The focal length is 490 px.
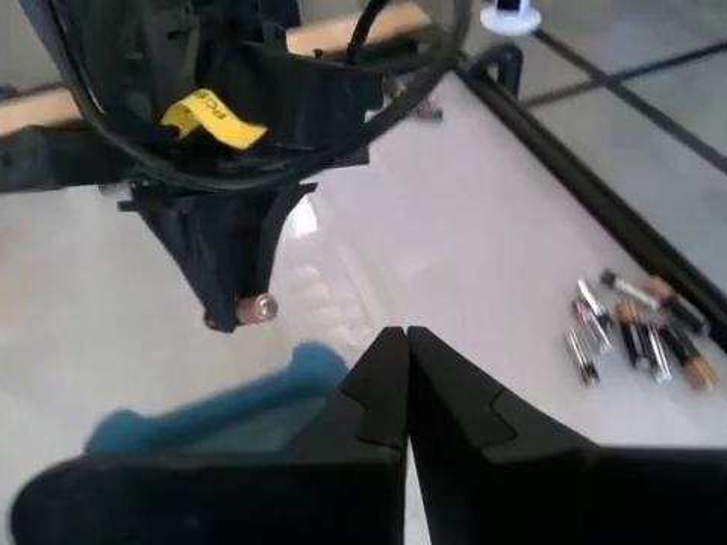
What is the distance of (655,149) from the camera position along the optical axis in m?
1.862

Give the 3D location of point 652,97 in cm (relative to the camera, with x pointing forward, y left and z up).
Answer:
(210.1, -123.0, 74.6)

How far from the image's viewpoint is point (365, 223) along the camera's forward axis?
1.483 feet

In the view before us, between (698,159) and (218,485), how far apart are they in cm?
219.5

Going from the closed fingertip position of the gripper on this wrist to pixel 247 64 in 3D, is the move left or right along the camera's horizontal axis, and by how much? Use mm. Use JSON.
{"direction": "left", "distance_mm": 57}

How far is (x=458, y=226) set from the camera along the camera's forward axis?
43.9cm

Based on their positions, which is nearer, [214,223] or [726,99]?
[214,223]

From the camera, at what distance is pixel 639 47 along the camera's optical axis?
2405 mm

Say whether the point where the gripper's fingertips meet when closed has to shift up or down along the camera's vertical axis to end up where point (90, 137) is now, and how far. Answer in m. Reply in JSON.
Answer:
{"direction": "up", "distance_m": 0.065}

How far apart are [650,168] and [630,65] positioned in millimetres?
805

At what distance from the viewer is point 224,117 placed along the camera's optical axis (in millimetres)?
200

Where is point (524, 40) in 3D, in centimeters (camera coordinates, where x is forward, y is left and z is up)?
(253.4, -83.0, 119.7)

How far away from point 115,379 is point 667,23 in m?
3.124

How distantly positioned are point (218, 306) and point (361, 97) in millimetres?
120

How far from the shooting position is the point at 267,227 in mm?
246

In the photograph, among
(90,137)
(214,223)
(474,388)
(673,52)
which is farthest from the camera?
(673,52)

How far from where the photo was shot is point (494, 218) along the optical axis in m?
0.442

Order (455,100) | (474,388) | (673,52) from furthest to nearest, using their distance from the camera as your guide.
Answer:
(673,52) → (455,100) → (474,388)

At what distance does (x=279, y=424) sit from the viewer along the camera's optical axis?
0.329 meters

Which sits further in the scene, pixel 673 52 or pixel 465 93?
pixel 673 52

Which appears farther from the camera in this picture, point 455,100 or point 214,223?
point 455,100

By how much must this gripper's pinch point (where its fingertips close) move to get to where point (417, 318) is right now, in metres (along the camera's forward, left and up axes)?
(0.272, -0.032, -0.017)

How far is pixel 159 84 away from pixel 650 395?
0.342 meters

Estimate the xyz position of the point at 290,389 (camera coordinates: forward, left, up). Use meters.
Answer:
(0.322, 0.048, -0.077)

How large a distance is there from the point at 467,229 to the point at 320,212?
13.7cm

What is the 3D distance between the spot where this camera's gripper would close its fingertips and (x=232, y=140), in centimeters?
13.0

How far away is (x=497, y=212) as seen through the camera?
446 mm
